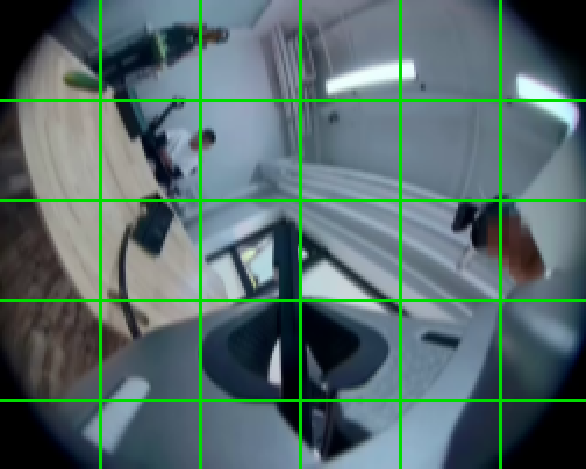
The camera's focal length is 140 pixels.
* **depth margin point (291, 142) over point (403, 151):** 1.04 m
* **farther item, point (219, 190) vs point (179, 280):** Point (219, 190)
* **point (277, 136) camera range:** 2.47 m
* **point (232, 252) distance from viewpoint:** 1.78 m
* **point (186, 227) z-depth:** 2.07 m
